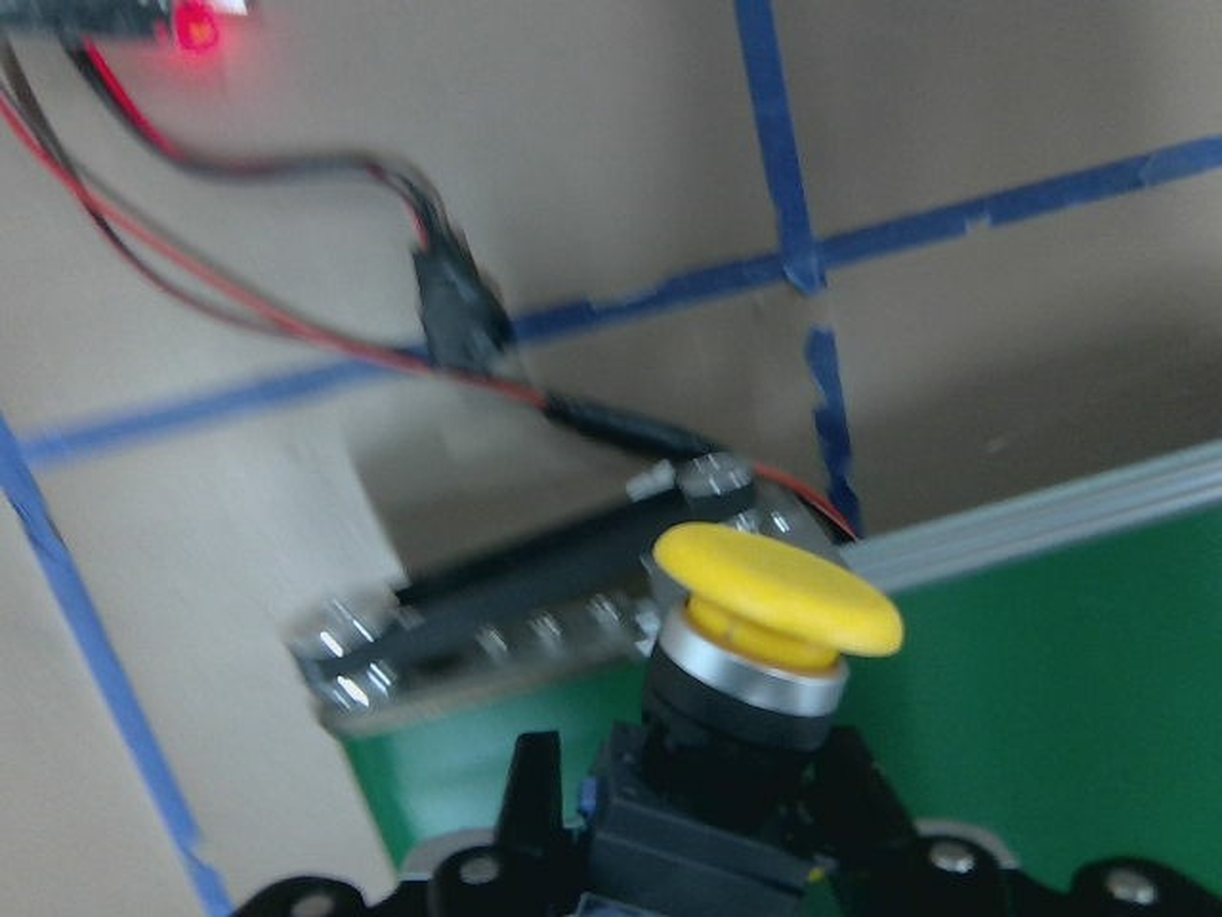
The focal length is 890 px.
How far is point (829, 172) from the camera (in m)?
0.252
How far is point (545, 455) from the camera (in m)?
0.271
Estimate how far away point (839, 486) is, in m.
0.282
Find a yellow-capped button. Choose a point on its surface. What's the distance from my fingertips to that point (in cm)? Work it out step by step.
Where the fingertips would meet: pixel (684, 779), depth ≈ 16.0 cm
Yellow-capped button: pixel (774, 602), depth ≈ 13.2 cm
Ahead = object depth - fingertip depth = 13.2 - 16.0 = -2.8 cm
Right of the fingertips ≈ 1.1 cm
Down from the fingertips ≈ -3.6 cm
Straight-line distance = √(ahead² + right² + down²) = √((-2.8)² + 1.1² + (-3.6)²) = 4.7 cm
